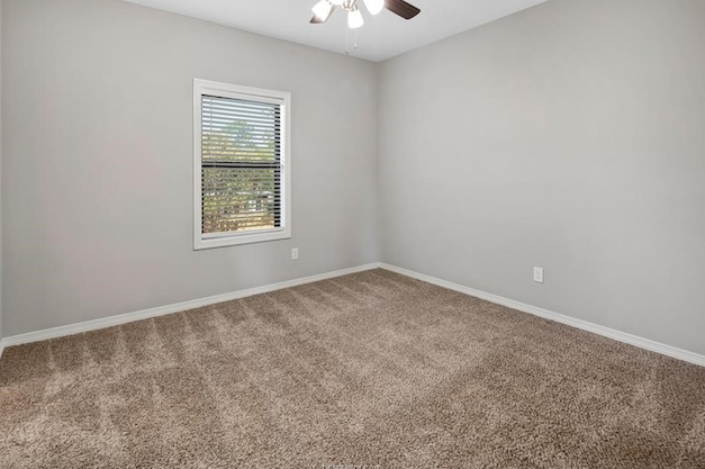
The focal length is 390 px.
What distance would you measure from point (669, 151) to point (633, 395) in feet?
5.09

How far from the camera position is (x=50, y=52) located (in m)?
2.74

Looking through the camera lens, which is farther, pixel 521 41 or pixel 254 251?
pixel 254 251

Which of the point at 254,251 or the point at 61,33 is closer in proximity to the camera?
the point at 61,33

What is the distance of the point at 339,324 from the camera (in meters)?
3.11

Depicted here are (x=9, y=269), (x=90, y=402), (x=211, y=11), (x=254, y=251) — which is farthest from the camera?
(x=254, y=251)

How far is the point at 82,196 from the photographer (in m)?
2.92

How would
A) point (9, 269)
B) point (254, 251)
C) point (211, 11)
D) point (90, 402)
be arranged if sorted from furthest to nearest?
point (254, 251) > point (211, 11) > point (9, 269) > point (90, 402)

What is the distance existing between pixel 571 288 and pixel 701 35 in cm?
182

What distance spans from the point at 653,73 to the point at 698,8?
1.27 ft

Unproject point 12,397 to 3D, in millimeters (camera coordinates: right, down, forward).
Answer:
(-1806, 867, 2058)

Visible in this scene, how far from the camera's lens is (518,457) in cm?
162

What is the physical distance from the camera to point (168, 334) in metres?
2.91

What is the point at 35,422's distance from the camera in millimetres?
1848

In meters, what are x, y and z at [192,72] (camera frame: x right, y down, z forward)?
(-1.39, -1.41, 3.36)

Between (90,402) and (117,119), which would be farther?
(117,119)

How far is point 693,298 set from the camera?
2.47m

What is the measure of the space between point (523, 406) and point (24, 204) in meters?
3.43

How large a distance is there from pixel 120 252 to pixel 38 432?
1.60m

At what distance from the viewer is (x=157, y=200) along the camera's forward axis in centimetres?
326

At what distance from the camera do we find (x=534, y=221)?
10.8ft

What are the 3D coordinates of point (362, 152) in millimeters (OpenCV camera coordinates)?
(123, -993, 4678)

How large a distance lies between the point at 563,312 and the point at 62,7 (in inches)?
174
